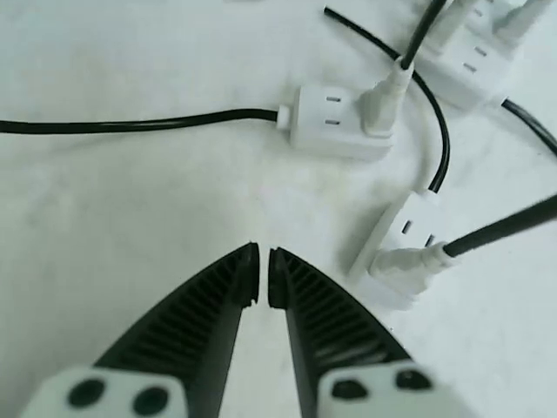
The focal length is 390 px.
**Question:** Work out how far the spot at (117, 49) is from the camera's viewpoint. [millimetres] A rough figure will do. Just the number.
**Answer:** 207

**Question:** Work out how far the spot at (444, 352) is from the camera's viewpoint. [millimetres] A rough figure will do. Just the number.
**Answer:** 182

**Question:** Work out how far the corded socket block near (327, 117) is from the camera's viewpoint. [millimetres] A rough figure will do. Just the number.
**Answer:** 192

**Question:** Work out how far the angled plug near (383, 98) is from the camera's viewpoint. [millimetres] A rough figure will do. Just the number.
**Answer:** 173

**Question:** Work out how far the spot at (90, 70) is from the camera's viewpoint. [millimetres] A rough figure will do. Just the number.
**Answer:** 203

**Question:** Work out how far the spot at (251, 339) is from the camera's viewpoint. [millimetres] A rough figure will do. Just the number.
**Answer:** 175

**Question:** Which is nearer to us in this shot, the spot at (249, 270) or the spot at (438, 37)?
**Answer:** spot at (249, 270)

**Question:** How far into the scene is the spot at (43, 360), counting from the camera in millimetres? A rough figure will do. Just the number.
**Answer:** 165

